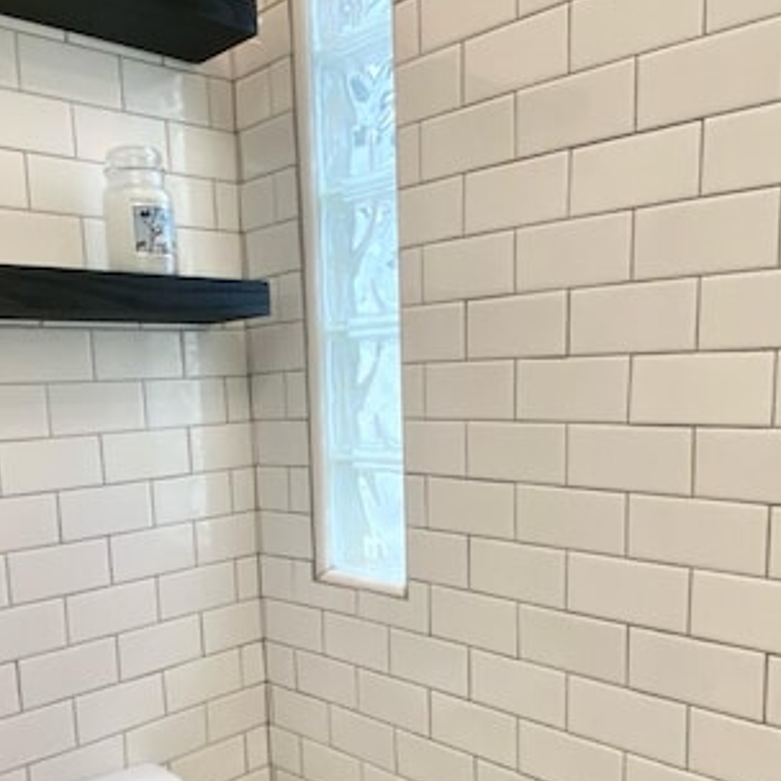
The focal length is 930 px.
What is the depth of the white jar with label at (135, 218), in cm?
137.8
